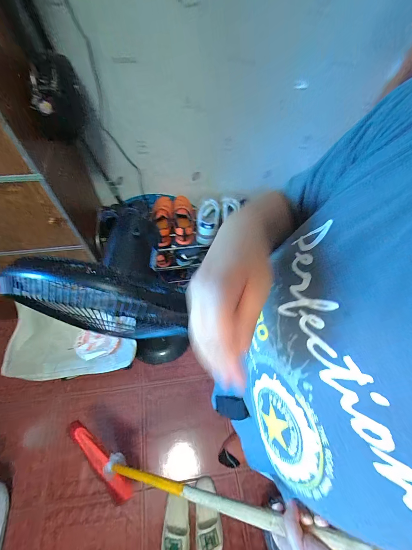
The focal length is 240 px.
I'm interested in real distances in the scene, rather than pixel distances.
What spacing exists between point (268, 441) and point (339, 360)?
4.15 inches

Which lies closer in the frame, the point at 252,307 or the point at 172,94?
the point at 252,307

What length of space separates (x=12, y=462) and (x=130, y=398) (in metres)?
0.526

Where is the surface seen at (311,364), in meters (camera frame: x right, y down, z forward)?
(0.092, 0.078, 0.210)

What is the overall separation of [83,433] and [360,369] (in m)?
0.958

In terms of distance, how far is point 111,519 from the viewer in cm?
95.2

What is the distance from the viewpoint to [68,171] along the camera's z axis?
88.8 cm

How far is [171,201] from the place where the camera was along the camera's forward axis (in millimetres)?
1092

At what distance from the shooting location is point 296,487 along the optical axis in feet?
0.670

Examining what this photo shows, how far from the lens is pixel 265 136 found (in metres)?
1.010

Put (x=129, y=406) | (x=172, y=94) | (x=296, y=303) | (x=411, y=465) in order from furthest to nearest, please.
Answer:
1. (x=129, y=406)
2. (x=172, y=94)
3. (x=296, y=303)
4. (x=411, y=465)

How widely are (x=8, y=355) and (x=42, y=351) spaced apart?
108 mm

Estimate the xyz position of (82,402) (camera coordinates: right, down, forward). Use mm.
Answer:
(-585, 602, 1137)

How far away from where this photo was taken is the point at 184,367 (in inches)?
47.72

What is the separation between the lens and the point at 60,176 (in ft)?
2.947

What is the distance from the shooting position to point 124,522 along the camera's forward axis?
0.947 m

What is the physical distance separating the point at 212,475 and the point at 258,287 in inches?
46.29

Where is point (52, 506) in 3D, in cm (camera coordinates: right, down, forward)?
(-61.4, 92.5, 96.4)

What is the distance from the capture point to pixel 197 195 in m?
1.102

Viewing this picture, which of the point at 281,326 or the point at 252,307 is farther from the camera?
the point at 281,326

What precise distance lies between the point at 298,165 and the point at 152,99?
0.723 meters

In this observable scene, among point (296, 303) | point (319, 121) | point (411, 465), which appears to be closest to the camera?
point (411, 465)
